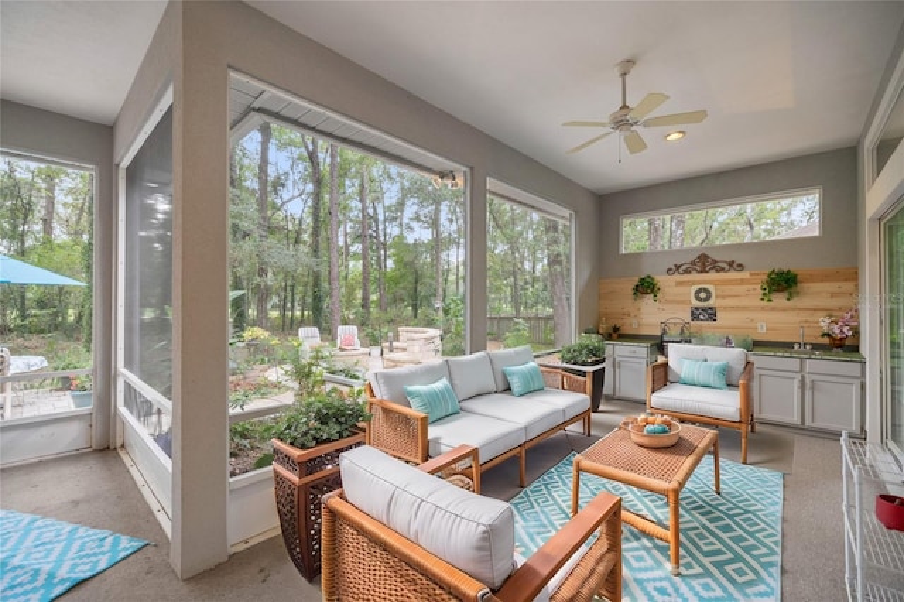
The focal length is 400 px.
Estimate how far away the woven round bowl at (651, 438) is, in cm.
260.0
